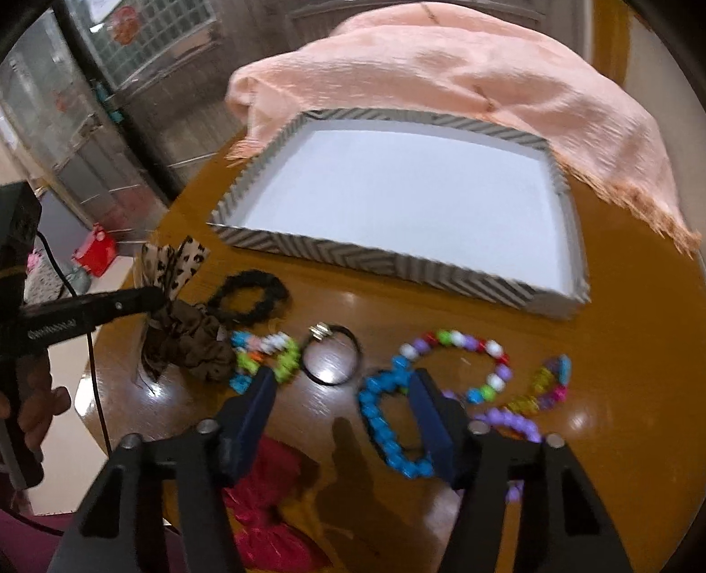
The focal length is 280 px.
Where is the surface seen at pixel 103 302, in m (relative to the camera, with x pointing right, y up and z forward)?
(-0.160, -0.008, 0.123)

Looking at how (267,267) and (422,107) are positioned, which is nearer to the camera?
(267,267)

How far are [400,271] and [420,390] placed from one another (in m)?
0.114

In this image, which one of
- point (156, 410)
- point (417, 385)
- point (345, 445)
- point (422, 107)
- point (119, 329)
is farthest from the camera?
point (422, 107)

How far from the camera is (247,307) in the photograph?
0.749 ft

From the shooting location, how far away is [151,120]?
2.534 ft

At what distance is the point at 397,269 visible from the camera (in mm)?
200

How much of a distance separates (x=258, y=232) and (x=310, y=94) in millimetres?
311

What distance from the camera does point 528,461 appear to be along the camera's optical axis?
0.190 feet

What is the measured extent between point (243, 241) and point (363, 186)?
0.439 feet

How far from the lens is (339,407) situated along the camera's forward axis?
0.173 m

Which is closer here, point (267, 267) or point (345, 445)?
point (345, 445)

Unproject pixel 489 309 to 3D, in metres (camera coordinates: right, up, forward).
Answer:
(0.104, -0.017, 0.190)

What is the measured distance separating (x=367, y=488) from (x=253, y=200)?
0.300 meters

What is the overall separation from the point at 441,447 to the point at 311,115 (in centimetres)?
40.5

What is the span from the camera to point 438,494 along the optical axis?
0.131 metres

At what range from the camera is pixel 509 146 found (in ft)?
0.893

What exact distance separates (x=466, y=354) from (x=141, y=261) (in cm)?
24.7

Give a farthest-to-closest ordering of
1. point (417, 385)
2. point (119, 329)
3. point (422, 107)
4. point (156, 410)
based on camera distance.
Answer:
point (422, 107), point (119, 329), point (156, 410), point (417, 385)

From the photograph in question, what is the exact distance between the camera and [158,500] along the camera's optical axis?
46 mm

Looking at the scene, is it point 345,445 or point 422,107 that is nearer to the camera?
point 345,445

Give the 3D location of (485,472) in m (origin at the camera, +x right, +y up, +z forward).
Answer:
(0.035, -0.047, 0.053)

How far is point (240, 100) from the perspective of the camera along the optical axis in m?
0.368
